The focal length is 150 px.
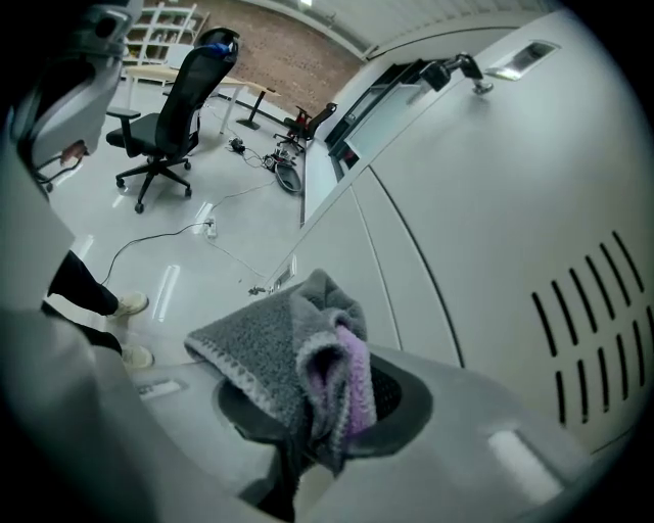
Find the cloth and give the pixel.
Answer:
(296, 352)

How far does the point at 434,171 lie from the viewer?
0.272 ft

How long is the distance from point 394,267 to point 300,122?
3.40 m

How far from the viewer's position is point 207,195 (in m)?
1.02

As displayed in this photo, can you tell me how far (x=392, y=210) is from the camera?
107mm

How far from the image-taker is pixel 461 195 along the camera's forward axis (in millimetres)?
66

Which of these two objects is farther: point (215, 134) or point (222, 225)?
point (215, 134)

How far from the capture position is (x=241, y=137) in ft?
5.62

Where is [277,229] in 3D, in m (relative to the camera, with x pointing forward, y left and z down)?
(1.299, 0.434, -0.277)

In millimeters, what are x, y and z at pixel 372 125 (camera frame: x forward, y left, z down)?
(1586, -591, -1774)

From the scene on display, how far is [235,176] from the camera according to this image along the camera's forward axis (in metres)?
1.30

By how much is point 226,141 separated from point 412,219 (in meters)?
2.46

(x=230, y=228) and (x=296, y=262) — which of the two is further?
(x=230, y=228)

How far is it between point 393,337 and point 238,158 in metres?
2.13

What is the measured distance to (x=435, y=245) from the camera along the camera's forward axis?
2.93 inches

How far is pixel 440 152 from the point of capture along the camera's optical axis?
80 mm

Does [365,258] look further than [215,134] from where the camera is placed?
No

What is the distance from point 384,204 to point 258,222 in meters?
1.29
